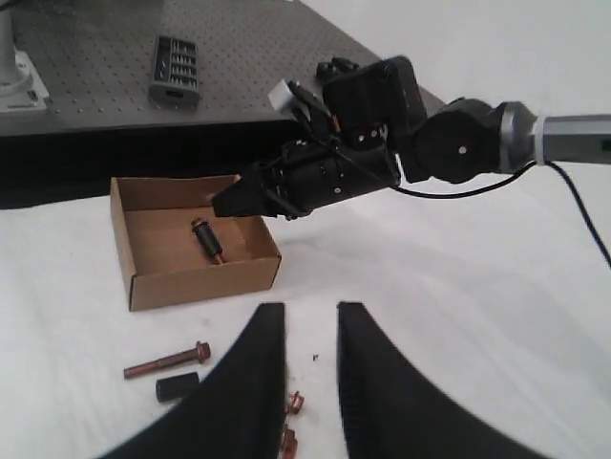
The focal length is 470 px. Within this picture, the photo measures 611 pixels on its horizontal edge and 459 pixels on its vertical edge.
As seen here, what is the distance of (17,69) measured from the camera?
58.2 cm

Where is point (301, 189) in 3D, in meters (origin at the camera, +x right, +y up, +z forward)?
(-0.005, 0.018, 0.437)

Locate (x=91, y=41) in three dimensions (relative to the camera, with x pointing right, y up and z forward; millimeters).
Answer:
(-339, 264, 750)

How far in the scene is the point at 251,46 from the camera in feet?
3.068

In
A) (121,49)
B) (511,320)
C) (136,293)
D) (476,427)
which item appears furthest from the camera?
(121,49)

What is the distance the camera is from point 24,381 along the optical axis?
1.229 feet

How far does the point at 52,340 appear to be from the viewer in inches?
16.05

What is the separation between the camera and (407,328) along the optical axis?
53.0 cm

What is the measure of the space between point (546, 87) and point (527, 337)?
1.489ft

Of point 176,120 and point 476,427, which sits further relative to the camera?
point 176,120

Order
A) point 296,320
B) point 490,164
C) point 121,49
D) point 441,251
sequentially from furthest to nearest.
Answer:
point 121,49 → point 441,251 → point 296,320 → point 490,164

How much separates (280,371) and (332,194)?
0.338m

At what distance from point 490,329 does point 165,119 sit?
0.489m

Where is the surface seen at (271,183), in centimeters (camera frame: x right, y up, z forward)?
(-3.2, 2.4, 43.7)

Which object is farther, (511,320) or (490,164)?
(511,320)

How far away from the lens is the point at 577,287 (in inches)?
26.89

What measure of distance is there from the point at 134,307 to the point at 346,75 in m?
0.291

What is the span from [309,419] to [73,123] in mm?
428

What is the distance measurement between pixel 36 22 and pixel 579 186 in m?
0.918

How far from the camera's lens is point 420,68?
1030 mm

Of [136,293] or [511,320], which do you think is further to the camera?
[511,320]

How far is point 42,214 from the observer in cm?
51.7

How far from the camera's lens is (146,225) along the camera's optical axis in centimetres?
54.5
